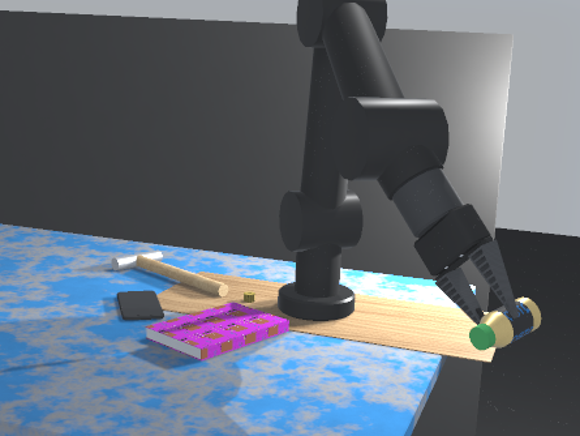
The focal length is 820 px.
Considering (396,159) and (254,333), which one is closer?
(396,159)

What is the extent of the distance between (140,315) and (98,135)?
912mm

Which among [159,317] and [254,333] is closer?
[254,333]

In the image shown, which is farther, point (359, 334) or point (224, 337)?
point (359, 334)

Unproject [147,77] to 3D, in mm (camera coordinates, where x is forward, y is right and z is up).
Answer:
(2131, -364, 360)

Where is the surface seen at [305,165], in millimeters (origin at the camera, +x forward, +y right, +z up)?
(1435, 27, 92)

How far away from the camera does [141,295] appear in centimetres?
153.2

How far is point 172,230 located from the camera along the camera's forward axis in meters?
2.187

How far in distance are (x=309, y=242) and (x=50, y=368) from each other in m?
0.476

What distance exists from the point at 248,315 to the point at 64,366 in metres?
0.325

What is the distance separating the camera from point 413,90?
1.907m

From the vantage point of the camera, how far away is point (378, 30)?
1353mm

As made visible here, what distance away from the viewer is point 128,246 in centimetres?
193.2

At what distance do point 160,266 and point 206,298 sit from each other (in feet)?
0.559

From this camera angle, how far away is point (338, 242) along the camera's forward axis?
145.9 centimetres

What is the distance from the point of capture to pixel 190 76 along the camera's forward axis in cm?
209.0

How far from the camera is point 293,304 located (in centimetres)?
145.7
